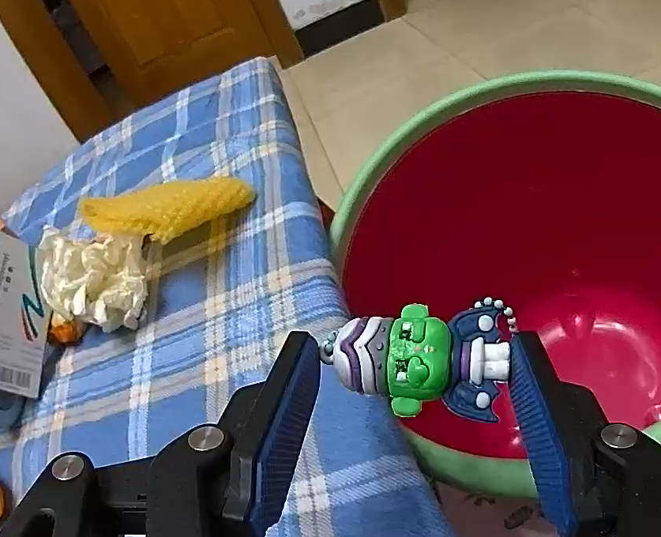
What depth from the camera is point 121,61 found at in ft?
6.500

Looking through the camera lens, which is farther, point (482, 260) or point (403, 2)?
point (403, 2)

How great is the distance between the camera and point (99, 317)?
9.23 inches

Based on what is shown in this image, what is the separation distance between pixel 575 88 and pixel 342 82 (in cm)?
139.4

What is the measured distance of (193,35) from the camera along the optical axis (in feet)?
6.174

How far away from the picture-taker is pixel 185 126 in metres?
0.397

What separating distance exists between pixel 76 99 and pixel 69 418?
74.09 inches

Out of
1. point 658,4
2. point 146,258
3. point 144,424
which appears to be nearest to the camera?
point 144,424

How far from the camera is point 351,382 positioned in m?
0.117

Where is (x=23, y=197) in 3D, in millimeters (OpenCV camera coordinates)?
(-363, -69, 484)

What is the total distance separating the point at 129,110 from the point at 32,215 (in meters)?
1.968

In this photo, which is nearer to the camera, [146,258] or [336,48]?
[146,258]

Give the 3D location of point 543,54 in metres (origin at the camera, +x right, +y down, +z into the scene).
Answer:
(0.605, -0.618, 1.219)

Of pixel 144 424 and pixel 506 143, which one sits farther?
pixel 506 143

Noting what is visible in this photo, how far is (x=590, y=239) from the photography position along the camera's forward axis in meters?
0.343

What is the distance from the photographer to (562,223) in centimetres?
33.8

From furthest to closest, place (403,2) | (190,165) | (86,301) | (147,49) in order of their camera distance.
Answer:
(147,49)
(403,2)
(190,165)
(86,301)

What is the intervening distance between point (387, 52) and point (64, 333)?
1564 millimetres

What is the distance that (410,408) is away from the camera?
0.113 m

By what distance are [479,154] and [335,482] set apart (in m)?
0.229

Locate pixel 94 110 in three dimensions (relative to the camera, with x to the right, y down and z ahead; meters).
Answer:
(-1.028, -0.628, 1.825)

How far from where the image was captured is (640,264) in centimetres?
33.0

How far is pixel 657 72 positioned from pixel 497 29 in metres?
0.592
